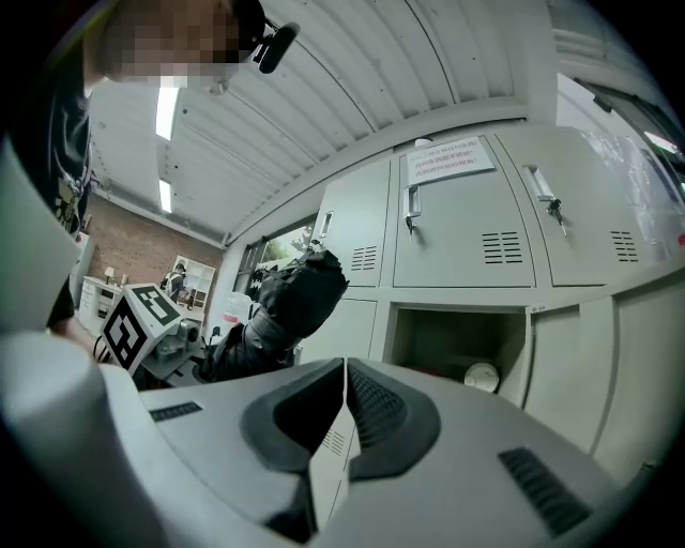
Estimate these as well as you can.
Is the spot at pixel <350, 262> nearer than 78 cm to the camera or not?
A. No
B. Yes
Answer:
B.
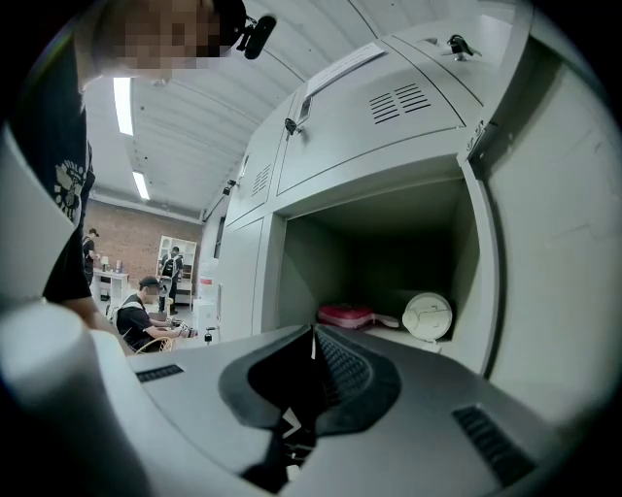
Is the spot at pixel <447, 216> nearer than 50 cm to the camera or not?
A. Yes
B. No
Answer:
A.
